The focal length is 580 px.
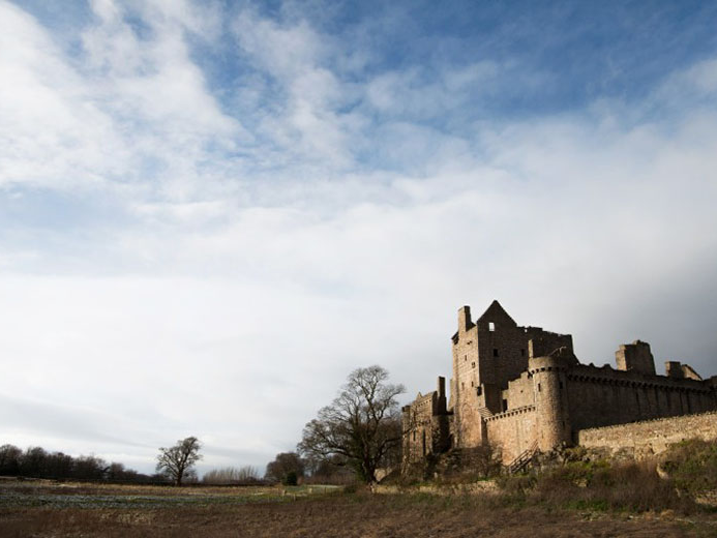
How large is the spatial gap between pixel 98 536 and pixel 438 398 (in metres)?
38.4

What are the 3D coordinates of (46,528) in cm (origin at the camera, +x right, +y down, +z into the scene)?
(-1534, 1274, 2805)

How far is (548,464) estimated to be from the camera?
39812 mm

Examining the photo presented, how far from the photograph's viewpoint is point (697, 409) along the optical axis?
158 feet

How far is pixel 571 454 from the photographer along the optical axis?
3969cm

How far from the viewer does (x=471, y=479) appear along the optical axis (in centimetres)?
4247

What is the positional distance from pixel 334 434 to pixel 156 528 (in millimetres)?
28116

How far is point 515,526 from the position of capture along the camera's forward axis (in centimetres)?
2626

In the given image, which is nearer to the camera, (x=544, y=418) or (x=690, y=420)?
(x=690, y=420)

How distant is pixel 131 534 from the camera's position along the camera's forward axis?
2686 centimetres

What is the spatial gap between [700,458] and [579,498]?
6498 mm

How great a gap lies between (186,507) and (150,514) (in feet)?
21.7

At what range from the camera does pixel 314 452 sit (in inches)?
2226

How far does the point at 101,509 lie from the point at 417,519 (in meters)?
21.8

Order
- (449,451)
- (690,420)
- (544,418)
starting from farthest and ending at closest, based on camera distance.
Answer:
(449,451) > (544,418) > (690,420)

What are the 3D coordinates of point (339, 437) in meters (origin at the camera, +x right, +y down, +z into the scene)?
(-1.84, 16.50, 56.71)

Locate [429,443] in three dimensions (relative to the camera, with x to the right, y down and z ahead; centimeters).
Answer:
(702, 1723, 5735)

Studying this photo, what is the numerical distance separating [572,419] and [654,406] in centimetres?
876

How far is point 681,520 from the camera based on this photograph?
2456 centimetres

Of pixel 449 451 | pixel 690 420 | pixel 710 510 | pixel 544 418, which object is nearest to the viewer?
pixel 710 510

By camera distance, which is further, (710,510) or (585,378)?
(585,378)

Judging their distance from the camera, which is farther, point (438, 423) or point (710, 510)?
point (438, 423)

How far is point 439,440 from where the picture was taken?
2217 inches
